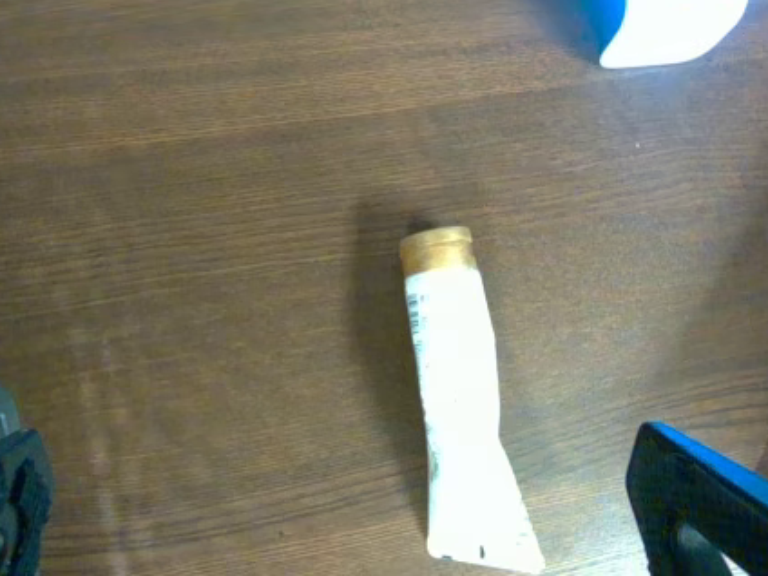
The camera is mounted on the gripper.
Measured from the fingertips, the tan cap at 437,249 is 11.6 in away.
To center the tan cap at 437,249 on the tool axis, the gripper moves 2.3 in right and 3.7 in down.
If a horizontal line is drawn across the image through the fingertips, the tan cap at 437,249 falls above it.
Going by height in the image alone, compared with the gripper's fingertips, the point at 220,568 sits lower.
